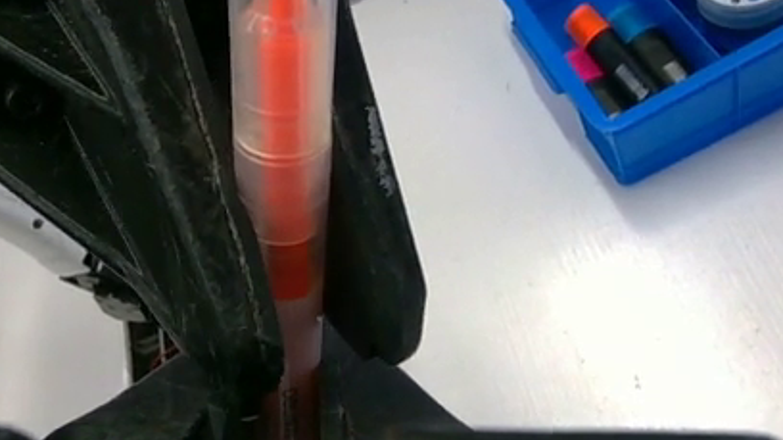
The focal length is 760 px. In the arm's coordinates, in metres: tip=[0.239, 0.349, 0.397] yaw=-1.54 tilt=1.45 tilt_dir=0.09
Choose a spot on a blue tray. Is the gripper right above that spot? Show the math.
Blue tray: at (768, 81)
Spot straight below the gripper: (294, 296)
Offset right in the image ≈ 0.162 m
Offset up in the image ≈ 0.252 m
Image right, in the arm's axes = (cos(yaw), sin(yaw)) = (cos(-1.54), sin(-1.54)) = (0.031, -1.000)
Image up, in the arm's axes = (-sin(yaw), cos(yaw)) = (1.000, 0.031)
Move = offset right × image right + offset up × image up = 0.162 × (0.031, -1.000) + 0.252 × (1.000, 0.031) = (0.257, -0.154) m
Goal = tip + move = (0.239, 0.349) + (0.257, -0.154) = (0.496, 0.195) m
Length of the move = √(0.257² + (-0.154)²) = 0.300 m
Lined up (within 0.02 m)? 0.300 ≥ 0.02, so no
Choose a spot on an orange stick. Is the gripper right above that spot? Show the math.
Orange stick: at (279, 129)
Spot straight below the gripper: (294, 296)
Offset right in the image ≈ 0.031 m
Offset up in the image ≈ -0.013 m (measured parallel to the ground, though from here the point appears above the landing spot)
Image right, in the arm's axes = (cos(yaw), sin(yaw)) = (cos(-1.54), sin(-1.54)) = (0.031, -1.000)
Image up, in the arm's axes = (-sin(yaw), cos(yaw)) = (1.000, 0.031)
Move = offset right × image right + offset up × image up = 0.031 × (0.031, -1.000) + (-0.013) × (1.000, 0.031) = (-0.012, -0.031) m
Goal = tip + move = (0.239, 0.349) + (-0.012, -0.031) = (0.227, 0.318) m
Length of the move = √((-0.012)² + (-0.031)²) = 0.033 m
Lined up (within 0.02 m)? 0.033 ≥ 0.02, so no
